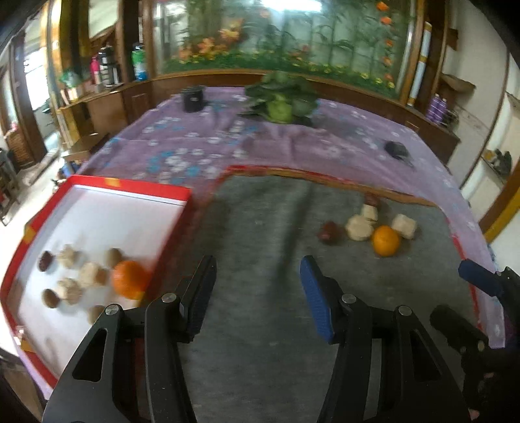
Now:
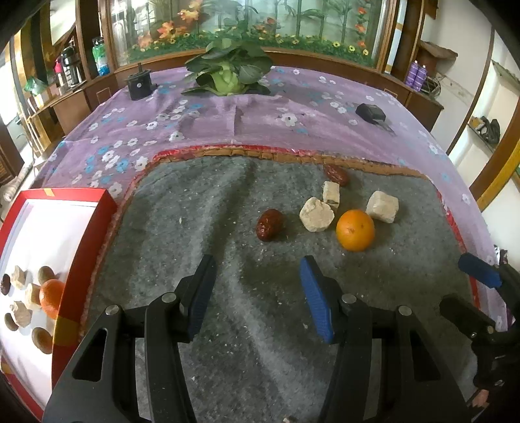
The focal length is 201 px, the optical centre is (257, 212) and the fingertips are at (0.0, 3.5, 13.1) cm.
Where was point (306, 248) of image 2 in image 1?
[352, 251]
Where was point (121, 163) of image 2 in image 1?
[191, 169]
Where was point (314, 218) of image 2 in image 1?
[356, 230]
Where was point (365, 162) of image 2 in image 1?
[391, 192]
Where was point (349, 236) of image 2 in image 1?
[382, 243]
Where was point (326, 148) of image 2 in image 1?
[362, 178]
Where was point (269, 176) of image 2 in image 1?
[324, 197]
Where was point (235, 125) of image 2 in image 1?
[291, 152]
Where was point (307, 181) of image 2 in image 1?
[351, 203]
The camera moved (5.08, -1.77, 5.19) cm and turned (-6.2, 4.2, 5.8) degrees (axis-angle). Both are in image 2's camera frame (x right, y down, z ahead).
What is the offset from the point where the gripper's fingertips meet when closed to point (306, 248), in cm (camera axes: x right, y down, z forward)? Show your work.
Same point in image 1: (352, 251)
Lens distortion: too large to triangulate
Depth by eye ≈ 15.6 cm
Right of the camera ≈ 4.0 cm
Down from the camera ≈ 2.9 cm
Offset = (right, down, depth) - fingertips = (4.0, 2.9, 15.6) - (0.0, 3.5, 13.1) = (4.0, -0.6, 2.5) cm
Between the fingers? no
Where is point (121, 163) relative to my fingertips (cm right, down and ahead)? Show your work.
Same point in image 1: (191, 169)
Lens distortion: too large to triangulate
Depth by eye ≈ 21.3 cm
Right of the camera ≈ -17.9 cm
Down from the camera ≈ -6.4 cm
Offset = (right, down, depth) - fingertips = (-17.9, -6.4, 21.3) - (0.0, 3.5, 13.1) = (-17.9, -9.9, 8.2) cm
Between the fingers? no
